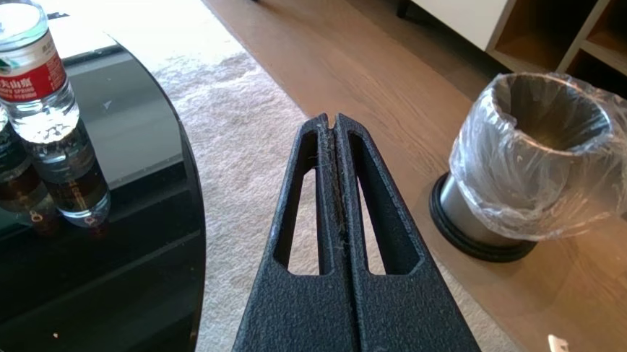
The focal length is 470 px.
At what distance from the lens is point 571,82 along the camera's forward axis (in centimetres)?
82.2

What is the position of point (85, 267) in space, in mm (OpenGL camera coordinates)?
(-186, -75, -376)

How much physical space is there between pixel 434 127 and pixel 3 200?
977 millimetres

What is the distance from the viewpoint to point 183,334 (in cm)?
35.1

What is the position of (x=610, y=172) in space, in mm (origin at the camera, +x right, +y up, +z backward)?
(451, 5, -735)

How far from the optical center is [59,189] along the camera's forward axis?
1.377 ft

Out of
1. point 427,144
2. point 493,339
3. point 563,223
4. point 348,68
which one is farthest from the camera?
point 348,68

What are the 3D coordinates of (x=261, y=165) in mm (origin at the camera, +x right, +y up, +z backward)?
(-117, 22, -1035)

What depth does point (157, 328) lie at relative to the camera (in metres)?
0.35

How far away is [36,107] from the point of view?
396 millimetres

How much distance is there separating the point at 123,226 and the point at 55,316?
8.8 cm

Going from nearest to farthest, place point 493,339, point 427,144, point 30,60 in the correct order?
point 30,60, point 493,339, point 427,144

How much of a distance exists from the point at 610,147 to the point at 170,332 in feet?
2.27

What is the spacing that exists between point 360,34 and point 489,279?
2.710 feet

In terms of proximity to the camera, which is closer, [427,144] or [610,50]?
[610,50]

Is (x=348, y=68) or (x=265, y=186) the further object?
(x=348, y=68)

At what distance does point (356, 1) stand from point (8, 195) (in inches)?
52.81

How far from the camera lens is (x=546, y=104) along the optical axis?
0.84 meters

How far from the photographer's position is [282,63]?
4.235ft

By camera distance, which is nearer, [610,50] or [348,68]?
[610,50]

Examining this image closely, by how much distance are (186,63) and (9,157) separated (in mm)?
852

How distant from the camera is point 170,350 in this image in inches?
13.46

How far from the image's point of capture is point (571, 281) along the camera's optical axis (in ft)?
3.06
